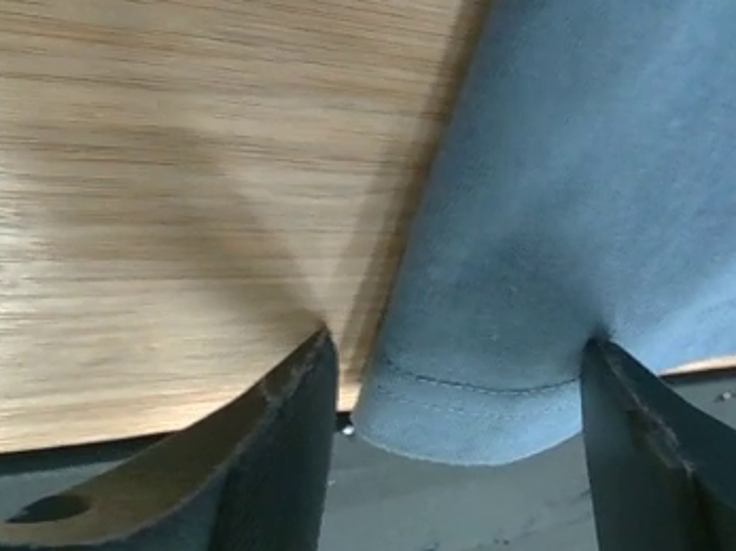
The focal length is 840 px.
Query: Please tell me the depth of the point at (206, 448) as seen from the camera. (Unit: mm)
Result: About 98 mm.
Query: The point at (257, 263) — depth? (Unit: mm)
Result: The depth is 129 mm.
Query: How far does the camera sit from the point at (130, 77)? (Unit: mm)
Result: I'd say 100 mm.
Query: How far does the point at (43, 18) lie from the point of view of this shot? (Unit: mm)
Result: Roughly 91 mm.
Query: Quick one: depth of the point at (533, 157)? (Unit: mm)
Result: Somewhere near 119 mm.
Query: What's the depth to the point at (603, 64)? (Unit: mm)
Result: The depth is 110 mm.
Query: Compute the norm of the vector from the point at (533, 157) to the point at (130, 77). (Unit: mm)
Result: About 55 mm apart.
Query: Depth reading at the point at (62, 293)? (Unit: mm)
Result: 120 mm.
